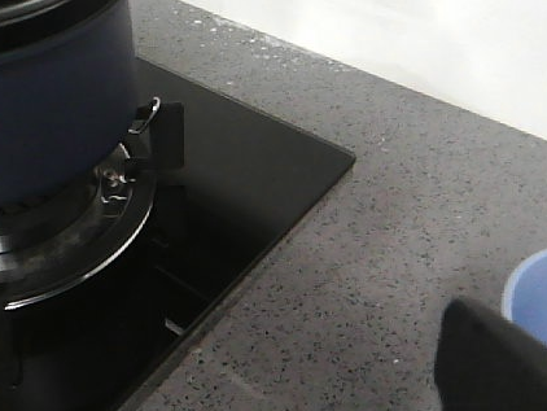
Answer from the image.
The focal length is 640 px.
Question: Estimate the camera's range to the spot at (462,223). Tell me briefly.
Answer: 0.40 m.

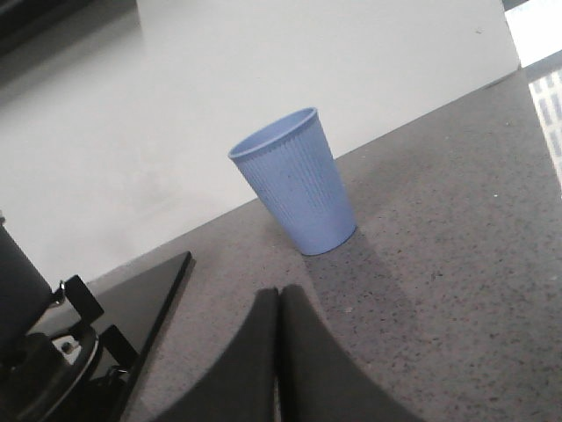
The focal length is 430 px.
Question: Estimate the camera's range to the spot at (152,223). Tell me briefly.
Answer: 0.63 m.

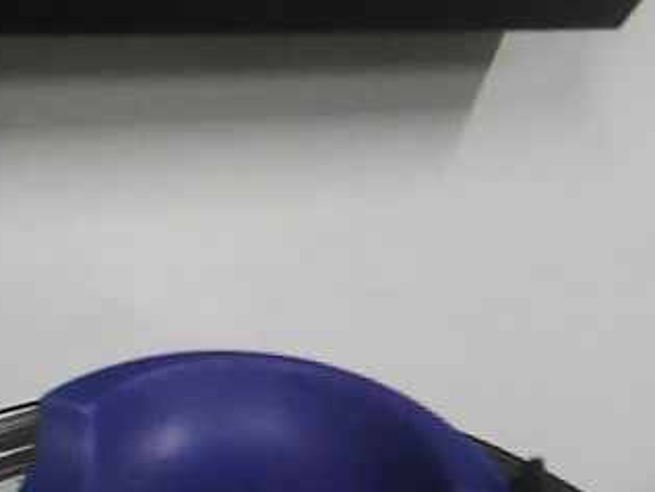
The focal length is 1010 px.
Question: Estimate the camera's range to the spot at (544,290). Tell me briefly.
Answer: 0.56 m.

